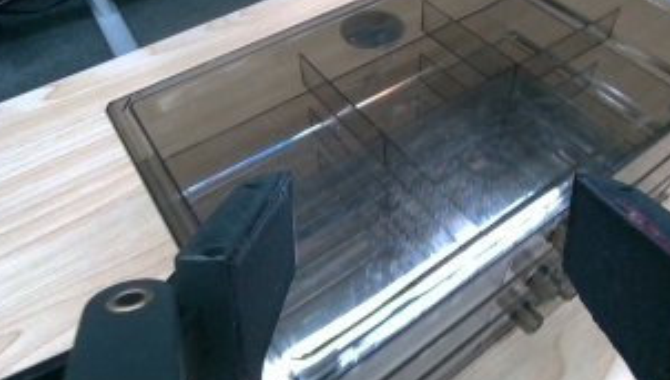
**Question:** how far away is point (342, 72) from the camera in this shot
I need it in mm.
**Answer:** about 235 mm

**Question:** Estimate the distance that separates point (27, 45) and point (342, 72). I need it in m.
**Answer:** about 1.541 m

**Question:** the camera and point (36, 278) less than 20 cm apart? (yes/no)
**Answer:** no

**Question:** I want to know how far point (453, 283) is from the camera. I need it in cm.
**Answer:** about 12.9 cm

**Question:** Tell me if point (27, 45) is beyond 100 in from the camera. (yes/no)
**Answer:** no

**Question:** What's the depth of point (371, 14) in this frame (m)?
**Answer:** about 0.223 m

